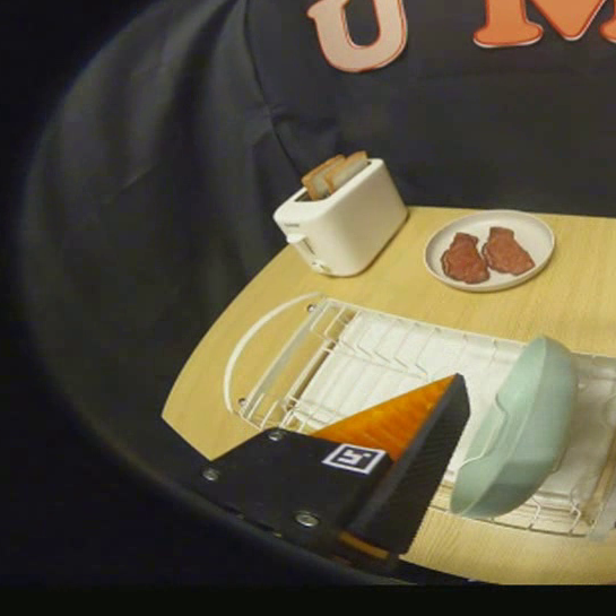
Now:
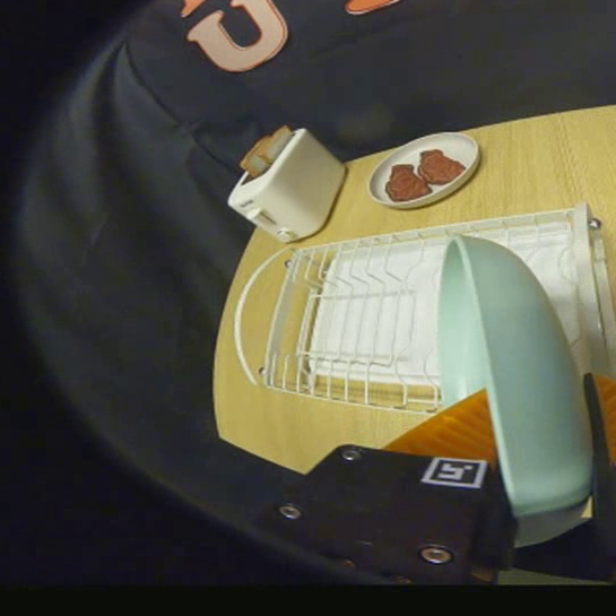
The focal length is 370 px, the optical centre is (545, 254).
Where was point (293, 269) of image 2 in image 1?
[314, 316]
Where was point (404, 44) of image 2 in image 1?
[511, 104]
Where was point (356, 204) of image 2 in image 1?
[406, 259]
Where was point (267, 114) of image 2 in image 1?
[352, 126]
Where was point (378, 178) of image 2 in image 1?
[437, 241]
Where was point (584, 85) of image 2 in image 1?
out of view
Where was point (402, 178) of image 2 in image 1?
[463, 250]
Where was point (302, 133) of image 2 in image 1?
[377, 165]
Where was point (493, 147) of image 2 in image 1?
[568, 245]
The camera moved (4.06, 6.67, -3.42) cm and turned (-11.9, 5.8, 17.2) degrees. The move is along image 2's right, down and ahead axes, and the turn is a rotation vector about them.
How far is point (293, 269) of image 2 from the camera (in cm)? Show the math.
Same point in image 1: (314, 316)
Lens distortion: too large to triangulate
Estimated depth ≈ 41.4 cm
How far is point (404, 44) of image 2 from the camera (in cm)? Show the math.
Same point in image 1: (511, 104)
Lens distortion: too large to triangulate
Estimated depth ≈ 49.0 cm
